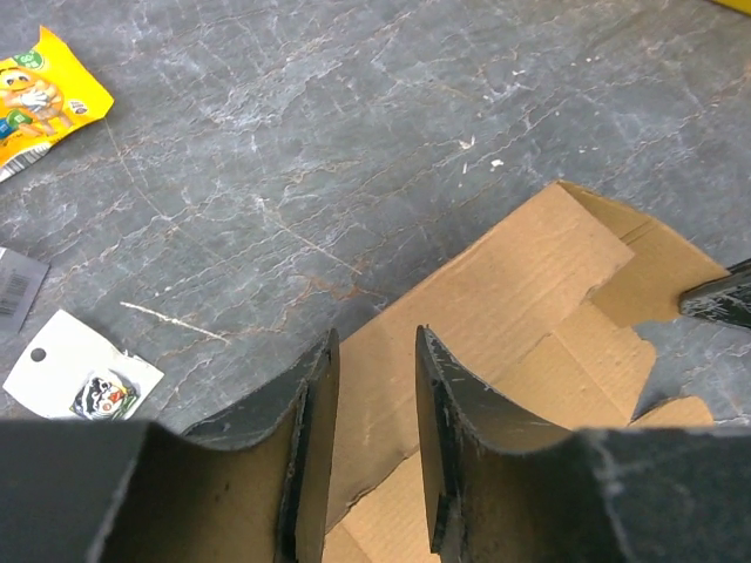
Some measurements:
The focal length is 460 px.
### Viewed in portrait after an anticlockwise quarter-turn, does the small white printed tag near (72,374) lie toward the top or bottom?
bottom

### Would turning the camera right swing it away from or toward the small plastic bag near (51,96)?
away from

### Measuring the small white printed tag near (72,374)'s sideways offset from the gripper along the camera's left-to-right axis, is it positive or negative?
negative

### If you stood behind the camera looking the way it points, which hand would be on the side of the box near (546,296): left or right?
right

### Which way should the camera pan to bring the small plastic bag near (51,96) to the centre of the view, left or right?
left

